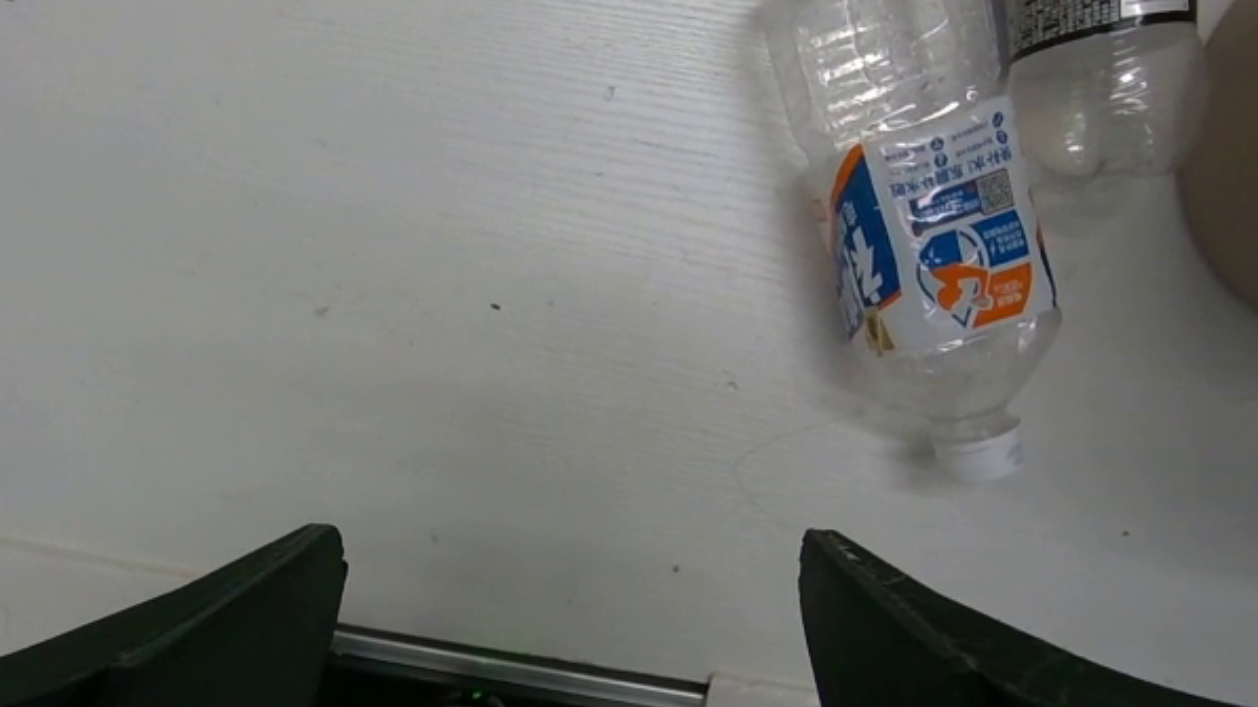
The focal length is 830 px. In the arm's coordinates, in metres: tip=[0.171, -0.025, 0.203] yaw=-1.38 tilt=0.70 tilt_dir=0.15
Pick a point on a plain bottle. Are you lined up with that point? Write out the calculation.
Plain bottle: pixel (881, 24)
Going straight down, the gripper lands at: (573, 403)
Offset right in the image ≈ 0.102 m
Offset up in the image ≈ 0.130 m
Image right, in the arm's axes = (cos(yaw), sin(yaw)) = (cos(-1.38), sin(-1.38)) = (0.190, -0.982)
Image up, in the arm's axes = (-sin(yaw), cos(yaw)) = (0.982, 0.190)
Move = offset right × image right + offset up × image up = 0.102 × (0.190, -0.982) + 0.130 × (0.982, 0.190) = (0.147, -0.075) m
Goal = tip + move = (0.171, -0.025) + (0.147, -0.075) = (0.318, -0.100) m
Length of the move = √(0.147² + (-0.075)²) = 0.165 m
Lined up (within 0.02 m)? 0.165 ≥ 0.02, so no
